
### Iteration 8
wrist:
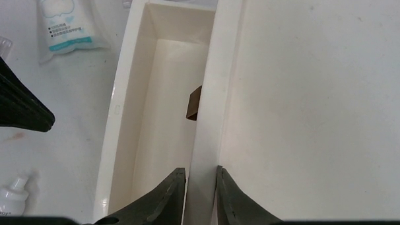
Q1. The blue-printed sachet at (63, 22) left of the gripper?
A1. Yep.


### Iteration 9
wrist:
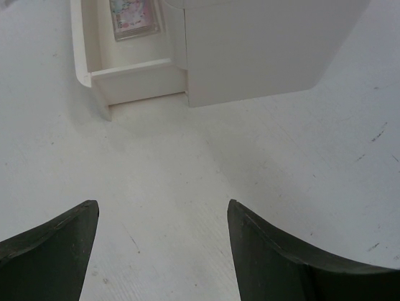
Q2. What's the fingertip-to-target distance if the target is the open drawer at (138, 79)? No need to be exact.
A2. 22 cm.


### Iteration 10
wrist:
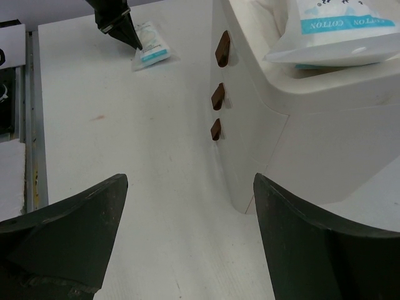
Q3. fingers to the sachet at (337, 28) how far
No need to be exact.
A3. 14 cm.


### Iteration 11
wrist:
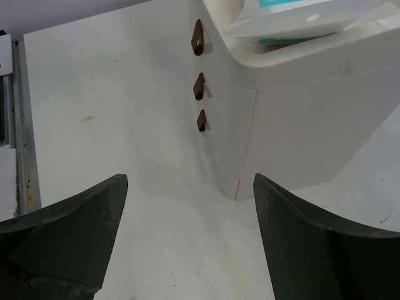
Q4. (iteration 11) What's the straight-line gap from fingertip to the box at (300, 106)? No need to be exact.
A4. 13 cm.

